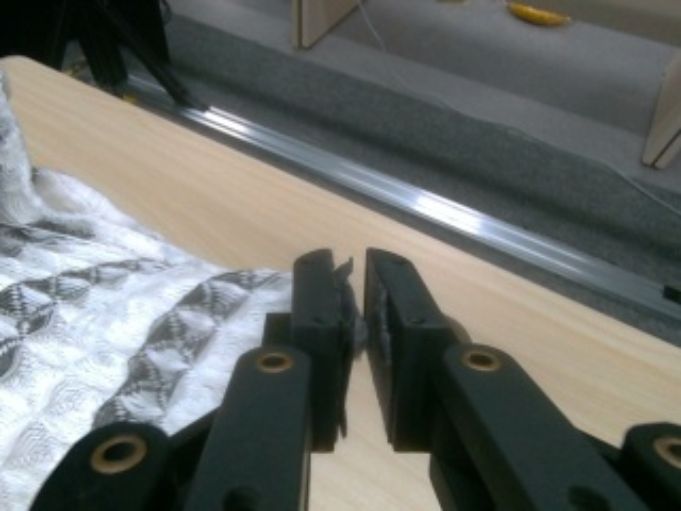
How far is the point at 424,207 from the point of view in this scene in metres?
1.199

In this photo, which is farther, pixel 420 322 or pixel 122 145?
pixel 122 145

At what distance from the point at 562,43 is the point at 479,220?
94.6 centimetres

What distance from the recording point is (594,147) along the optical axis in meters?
1.371

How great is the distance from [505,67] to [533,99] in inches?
7.07

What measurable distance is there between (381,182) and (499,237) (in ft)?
1.065

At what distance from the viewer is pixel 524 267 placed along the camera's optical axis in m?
1.145

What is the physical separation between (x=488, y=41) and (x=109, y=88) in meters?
1.317

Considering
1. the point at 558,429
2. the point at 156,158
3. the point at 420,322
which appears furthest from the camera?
the point at 156,158

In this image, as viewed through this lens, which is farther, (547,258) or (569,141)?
(569,141)

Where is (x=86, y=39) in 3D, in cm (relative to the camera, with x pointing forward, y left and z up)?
(131.0, 75.6, 64.3)

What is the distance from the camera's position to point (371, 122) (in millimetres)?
1395

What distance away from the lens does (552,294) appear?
348 mm

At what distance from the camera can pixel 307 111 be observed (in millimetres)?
1415

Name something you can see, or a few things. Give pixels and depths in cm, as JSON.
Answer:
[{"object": "cloth", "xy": [15, 352], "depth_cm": 10.5}]

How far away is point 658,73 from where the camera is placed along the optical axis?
1.614m

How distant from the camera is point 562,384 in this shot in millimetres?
308

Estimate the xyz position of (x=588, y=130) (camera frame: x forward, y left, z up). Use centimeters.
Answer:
(141.6, -72.7, 36.7)
